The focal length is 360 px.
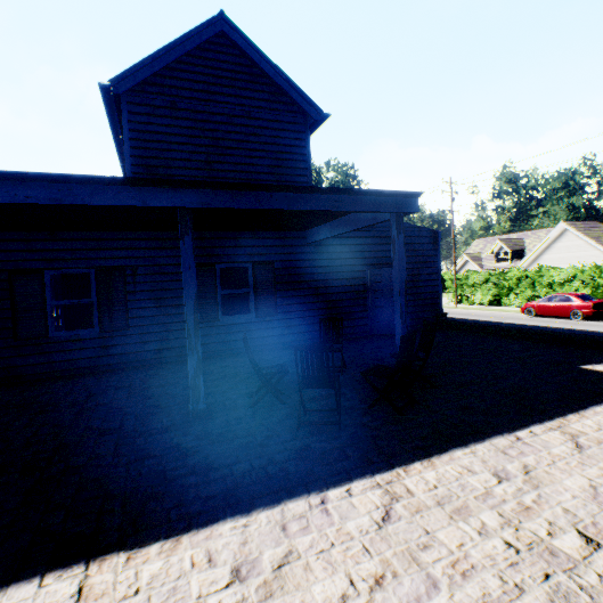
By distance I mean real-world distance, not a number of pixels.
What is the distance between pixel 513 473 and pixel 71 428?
5789 mm

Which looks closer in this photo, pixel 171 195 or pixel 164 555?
pixel 164 555

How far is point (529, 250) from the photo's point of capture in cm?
4144

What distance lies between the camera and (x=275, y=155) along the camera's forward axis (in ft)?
35.6

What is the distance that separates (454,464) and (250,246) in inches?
324

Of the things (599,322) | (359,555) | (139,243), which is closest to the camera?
(359,555)

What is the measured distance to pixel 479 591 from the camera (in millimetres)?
2284

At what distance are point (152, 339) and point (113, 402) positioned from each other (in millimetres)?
3338

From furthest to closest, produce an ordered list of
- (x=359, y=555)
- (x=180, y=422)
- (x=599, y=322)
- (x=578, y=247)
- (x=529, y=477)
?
(x=578, y=247) > (x=599, y=322) > (x=180, y=422) > (x=529, y=477) > (x=359, y=555)

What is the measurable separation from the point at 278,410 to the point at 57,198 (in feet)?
13.6

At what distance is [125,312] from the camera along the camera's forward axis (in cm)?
950

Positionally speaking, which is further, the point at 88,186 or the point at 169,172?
the point at 169,172

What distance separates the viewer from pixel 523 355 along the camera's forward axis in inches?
321

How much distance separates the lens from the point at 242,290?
10616mm

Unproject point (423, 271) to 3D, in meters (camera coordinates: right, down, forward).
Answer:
(4.41, -1.09, 13.05)

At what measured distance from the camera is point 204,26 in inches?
370

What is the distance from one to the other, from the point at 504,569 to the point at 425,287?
1137 cm

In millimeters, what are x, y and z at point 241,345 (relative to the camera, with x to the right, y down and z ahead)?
(-1751, 1268, 10667)

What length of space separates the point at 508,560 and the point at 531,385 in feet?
14.1

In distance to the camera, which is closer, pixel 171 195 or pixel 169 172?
pixel 171 195

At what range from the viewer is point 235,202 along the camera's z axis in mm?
5426

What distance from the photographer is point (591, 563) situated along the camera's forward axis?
2420mm

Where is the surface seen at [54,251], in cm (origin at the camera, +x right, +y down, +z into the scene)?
(-596, -123, 890)
